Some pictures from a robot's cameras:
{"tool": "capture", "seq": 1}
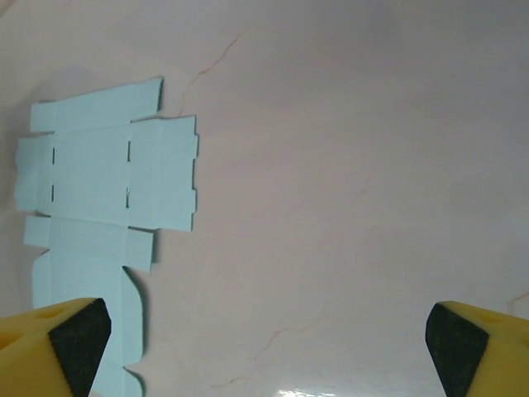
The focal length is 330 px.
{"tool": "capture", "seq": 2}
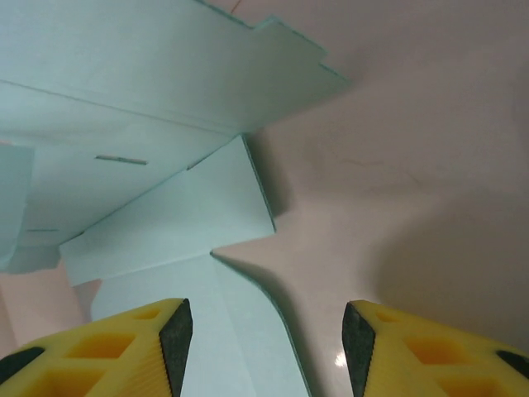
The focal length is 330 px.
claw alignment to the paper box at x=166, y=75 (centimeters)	left: 2.3, up: 6.4
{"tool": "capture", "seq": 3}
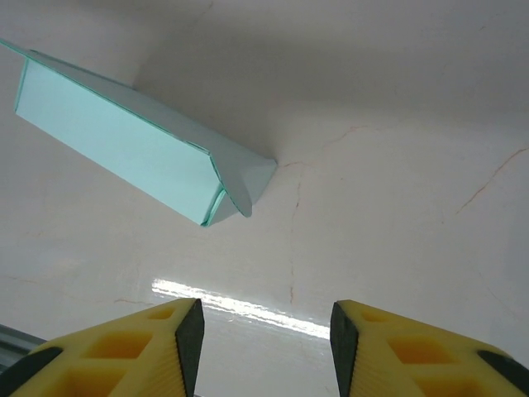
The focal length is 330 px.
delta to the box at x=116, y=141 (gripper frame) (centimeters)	left: 8.8, up: 1.7, forward: 11.4
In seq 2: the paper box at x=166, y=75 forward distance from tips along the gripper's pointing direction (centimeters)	0.8
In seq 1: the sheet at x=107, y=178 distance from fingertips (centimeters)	29.8
